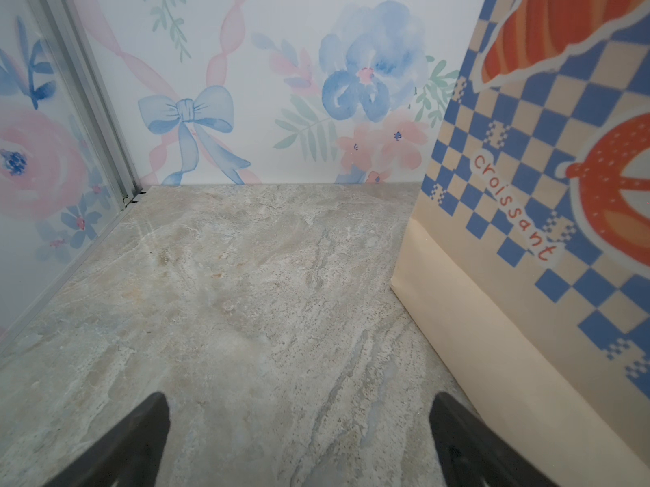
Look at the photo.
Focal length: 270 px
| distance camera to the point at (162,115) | 40.2 cm |
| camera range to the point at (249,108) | 41.1 cm |
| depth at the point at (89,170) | 37.7 cm |
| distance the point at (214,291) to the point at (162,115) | 30.5 cm |
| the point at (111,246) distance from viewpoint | 30.0 cm |
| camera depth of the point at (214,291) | 25.8 cm |
